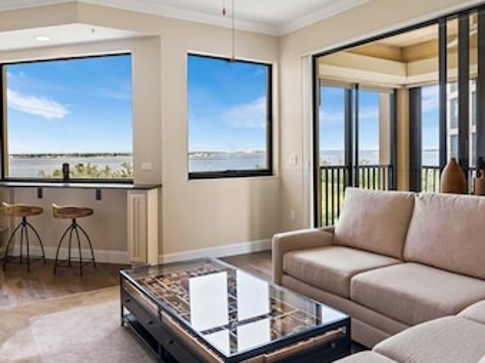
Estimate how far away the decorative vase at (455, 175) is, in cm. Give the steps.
Edge pixels: (454, 157), (454, 194)
Real size ~ 29.2 cm
Size in the image = 194 - 157 = 37 px
Focal length ~ 410 px
Depth = focal length * real size / size in the image = 410 * 29.2 / 37 = 323.6 cm
